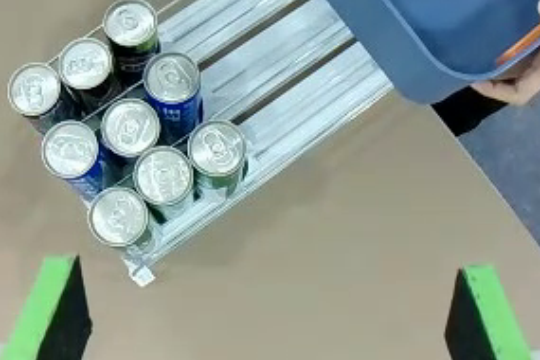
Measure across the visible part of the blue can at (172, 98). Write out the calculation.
True span: about 4.6 cm
Edges: (149, 100), (200, 96)
Apparent span = sqrt((200 - 149)^2 + (100 - 96)^2) = 51 px
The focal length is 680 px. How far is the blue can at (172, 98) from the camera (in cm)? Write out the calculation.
Depth = focal length * true span / apparent span = 680 * 4.6 / 51 = 61.3 cm
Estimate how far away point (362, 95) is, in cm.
76.1
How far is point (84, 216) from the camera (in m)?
0.707
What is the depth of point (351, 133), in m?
0.750
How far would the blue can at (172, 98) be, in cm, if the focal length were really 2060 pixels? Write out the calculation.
Depth = focal length * true span / apparent span = 2060 * 4.6 / 51 = 185.8 cm
